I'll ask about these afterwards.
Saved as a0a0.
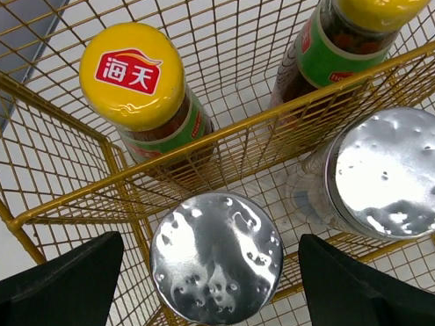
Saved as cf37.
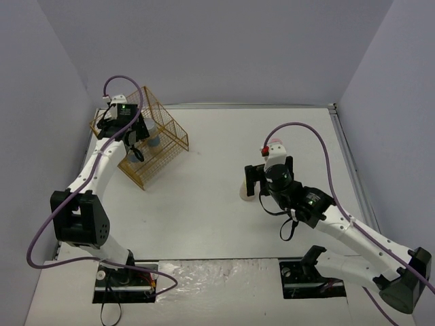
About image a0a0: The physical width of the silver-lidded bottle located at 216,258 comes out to 56 millimeters.
